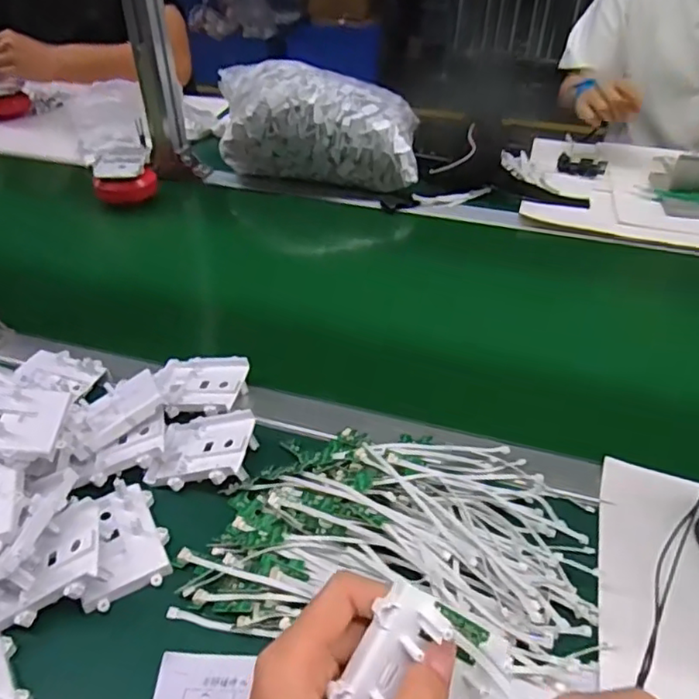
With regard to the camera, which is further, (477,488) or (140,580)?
(477,488)

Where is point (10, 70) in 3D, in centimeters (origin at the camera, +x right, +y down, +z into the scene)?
(-56.6, -46.6, 100.2)

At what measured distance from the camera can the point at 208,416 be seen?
51.2 cm

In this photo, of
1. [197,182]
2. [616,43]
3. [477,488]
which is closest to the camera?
[477,488]

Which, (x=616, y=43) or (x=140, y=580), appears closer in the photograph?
(x=140, y=580)

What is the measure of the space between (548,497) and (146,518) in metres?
0.309

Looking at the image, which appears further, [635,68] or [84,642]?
[635,68]

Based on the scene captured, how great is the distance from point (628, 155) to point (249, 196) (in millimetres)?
635

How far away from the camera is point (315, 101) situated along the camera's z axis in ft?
2.732

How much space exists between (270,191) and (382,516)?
2.054 ft

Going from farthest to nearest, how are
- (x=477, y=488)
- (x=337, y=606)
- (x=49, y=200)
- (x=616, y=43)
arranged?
(x=49, y=200) → (x=616, y=43) → (x=477, y=488) → (x=337, y=606)

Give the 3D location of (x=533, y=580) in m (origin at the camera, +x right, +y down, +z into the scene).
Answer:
(0.124, 0.155, 0.405)

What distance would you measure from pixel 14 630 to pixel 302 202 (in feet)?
2.270

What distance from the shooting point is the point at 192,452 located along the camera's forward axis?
486mm

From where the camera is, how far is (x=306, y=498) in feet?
1.473

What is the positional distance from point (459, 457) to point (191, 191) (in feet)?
2.140

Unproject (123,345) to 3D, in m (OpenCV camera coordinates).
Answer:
(-0.428, -0.008, 1.136)

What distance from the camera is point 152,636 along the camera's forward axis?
0.389 m

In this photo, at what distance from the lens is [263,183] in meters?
0.907

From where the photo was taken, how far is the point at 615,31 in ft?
3.517

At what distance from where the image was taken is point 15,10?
115.5 centimetres

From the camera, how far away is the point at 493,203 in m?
0.858

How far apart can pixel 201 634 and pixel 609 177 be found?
0.860 meters
